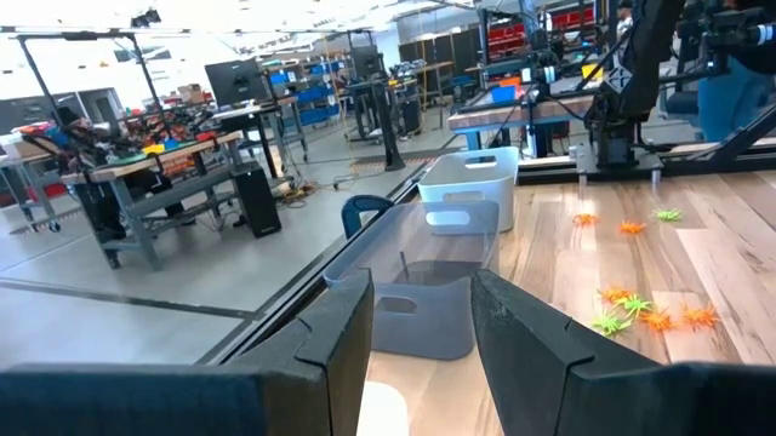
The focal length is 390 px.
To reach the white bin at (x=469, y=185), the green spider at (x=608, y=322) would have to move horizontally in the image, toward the left.
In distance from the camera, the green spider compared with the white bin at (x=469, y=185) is closer.
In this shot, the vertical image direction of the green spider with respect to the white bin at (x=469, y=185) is down.
